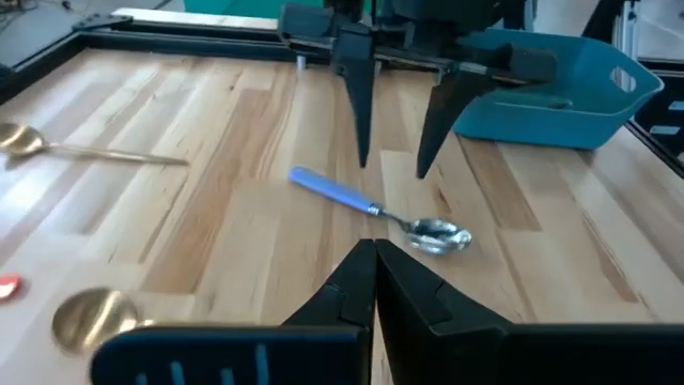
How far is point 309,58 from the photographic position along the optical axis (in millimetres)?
487

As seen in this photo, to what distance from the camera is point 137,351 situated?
34 mm

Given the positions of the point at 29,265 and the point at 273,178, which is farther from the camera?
the point at 273,178

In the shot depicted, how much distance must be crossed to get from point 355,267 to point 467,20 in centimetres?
17.6

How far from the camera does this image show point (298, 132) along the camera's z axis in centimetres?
37.2

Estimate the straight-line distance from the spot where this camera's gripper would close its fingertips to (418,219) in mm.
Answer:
187

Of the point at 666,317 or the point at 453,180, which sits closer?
the point at 666,317

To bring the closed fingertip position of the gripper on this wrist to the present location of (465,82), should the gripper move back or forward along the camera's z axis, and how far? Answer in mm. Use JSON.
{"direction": "forward", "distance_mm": 117}

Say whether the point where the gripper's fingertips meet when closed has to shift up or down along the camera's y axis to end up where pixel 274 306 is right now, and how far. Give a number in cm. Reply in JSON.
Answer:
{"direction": "down", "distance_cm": 5.3}

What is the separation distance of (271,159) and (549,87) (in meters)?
0.374

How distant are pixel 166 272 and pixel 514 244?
263mm

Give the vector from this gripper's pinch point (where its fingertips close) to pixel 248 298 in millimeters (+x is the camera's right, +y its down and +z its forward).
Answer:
(-73, 49, 118)

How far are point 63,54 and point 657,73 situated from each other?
84.3 cm

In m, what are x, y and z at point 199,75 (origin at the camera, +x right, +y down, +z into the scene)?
(-0.191, -0.158, 0.454)

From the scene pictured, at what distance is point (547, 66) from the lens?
0.715 ft

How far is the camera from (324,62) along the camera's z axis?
495mm

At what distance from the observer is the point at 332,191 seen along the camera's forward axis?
11.76 inches

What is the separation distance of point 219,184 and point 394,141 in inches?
7.23

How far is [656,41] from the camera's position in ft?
10.216

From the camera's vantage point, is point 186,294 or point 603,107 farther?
point 603,107

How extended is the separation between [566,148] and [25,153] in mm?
545

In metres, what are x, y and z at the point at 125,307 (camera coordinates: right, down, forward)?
(-0.137, 0.070, 0.215)

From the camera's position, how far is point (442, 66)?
0.242 m

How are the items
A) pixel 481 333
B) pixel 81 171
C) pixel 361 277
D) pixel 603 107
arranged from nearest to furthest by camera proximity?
pixel 481 333
pixel 361 277
pixel 81 171
pixel 603 107

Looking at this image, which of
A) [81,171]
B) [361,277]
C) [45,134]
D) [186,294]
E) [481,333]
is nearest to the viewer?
[481,333]

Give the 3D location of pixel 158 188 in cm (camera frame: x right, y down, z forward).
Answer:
(-16.0, -0.6, 29.6)

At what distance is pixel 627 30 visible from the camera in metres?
0.443
